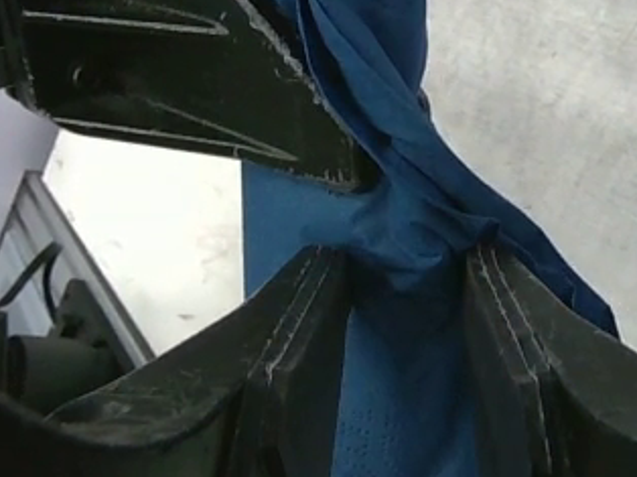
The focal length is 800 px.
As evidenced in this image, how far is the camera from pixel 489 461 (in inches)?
4.97

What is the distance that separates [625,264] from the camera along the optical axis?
284mm

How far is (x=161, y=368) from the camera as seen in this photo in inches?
3.51

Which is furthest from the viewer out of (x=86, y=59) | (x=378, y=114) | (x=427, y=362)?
(x=86, y=59)

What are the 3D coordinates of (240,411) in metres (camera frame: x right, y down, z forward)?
(-0.007, 0.015, 0.076)

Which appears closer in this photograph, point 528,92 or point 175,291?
point 528,92

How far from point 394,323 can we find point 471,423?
2.5 centimetres

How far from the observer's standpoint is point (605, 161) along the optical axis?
0.297 m

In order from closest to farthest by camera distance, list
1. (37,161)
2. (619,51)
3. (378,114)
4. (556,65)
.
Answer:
(378,114) → (619,51) → (556,65) → (37,161)

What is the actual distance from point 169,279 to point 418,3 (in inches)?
17.49

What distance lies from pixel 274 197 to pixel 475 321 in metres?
0.053

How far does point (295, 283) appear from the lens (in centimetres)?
11.9

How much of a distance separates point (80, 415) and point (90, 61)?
112 mm

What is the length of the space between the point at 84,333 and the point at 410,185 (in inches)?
20.42

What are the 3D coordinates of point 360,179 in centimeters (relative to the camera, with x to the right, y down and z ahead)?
(0.7, -1.0, 13.6)

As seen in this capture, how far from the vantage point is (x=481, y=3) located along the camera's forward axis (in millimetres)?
361

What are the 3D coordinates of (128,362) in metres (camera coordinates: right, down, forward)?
(-0.123, 0.080, 0.555)

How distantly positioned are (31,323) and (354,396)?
0.618 metres

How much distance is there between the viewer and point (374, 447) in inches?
6.06

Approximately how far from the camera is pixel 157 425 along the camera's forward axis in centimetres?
6.6

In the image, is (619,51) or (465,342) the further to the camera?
(619,51)

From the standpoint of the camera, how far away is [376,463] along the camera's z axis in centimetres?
15.5

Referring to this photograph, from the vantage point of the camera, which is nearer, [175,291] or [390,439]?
[390,439]
